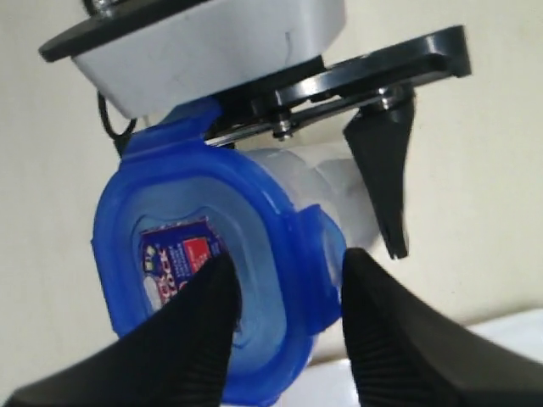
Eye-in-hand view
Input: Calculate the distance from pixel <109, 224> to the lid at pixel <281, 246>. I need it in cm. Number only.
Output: 6.0
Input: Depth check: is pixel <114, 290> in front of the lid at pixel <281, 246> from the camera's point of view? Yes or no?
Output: no
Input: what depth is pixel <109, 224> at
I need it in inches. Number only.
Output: 5.3
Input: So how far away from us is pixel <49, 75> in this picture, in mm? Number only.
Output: 300
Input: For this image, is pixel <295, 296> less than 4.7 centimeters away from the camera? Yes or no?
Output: no
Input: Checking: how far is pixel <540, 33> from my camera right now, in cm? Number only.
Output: 27.5
